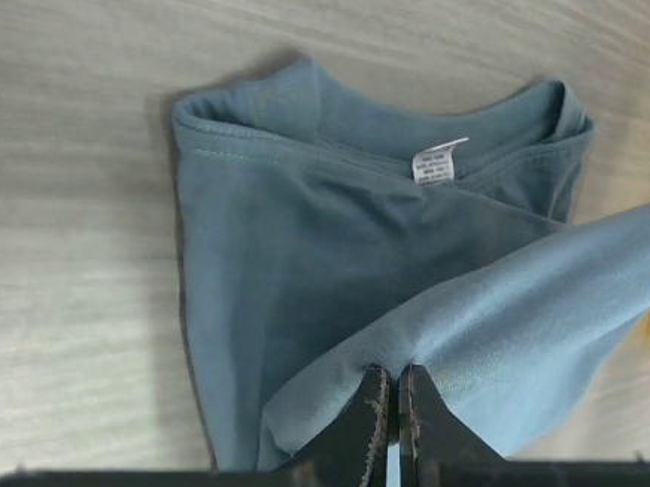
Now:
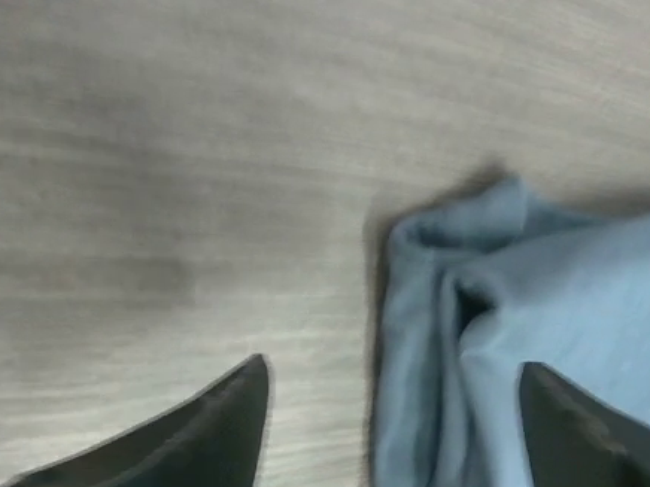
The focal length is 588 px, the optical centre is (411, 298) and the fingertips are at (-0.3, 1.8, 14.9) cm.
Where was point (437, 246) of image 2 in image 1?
[227, 123]
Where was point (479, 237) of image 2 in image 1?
[272, 117]
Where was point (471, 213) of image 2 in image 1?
[262, 93]
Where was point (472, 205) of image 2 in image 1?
[262, 85]
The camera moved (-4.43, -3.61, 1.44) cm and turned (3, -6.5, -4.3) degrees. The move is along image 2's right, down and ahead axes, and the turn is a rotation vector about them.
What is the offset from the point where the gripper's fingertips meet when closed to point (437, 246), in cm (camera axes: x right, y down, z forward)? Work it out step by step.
Match in image 1: (227, 123)
Lens distortion: small
Without the rotation = (227, 123) rotated by (-3, 6.5, 4.3) degrees = (312, 150)
Parallax in x = 312 - 437 = -125 px
Pixels from centre = 312 - 411 = -99 px
Depth = (focal length * move right - pixels from centre * move ahead) / parallax = (588 * (-4.43) - (-99) * 1.44) / (-125) = (-2604.84 - (-142.56)) / (-125) = -2462.28 / (-125) = 19.7 cm
Right of the camera = (x - centre x) * depth / focal length = (437 - 411) * 19.7 / 588 = 0.9 cm
Down from the camera = (y - centre y) * depth / focal length = (246 - 298) * 19.7 / 588 = -1.7 cm
Offset = (right, down, depth) - fingertips = (0.9, -1.7, 19.7) - (-0.3, 1.8, 14.9) = (1.2, -3.5, 4.8) cm
Between the fingers? no
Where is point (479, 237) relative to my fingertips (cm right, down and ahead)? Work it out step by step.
Match in image 1: (272, 117)
Lens distortion: small
Without the rotation = (272, 117) rotated by (-3, 6.5, 4.3) degrees = (355, 146)
Parallax in x = 355 - 479 = -124 px
Pixels from centre = 355 - 411 = -56 px
Depth = (focal length * move right - pixels from centre * move ahead) / parallax = (588 * (-4.43) - (-56) * 1.44) / (-124) = (-2604.84 - (-80.64)) / (-124) = -2524.2 / (-124) = 20.4 cm
Right of the camera = (x - centre x) * depth / focal length = (479 - 411) * 20.4 / 588 = 2.4 cm
Down from the camera = (y - centre y) * depth / focal length = (237 - 298) * 20.4 / 588 = -2.1 cm
Offset = (right, down, depth) - fingertips = (2.4, -2.1, 20.4) - (-0.3, 1.8, 14.9) = (2.7, -3.9, 5.5) cm
Between the fingers? no
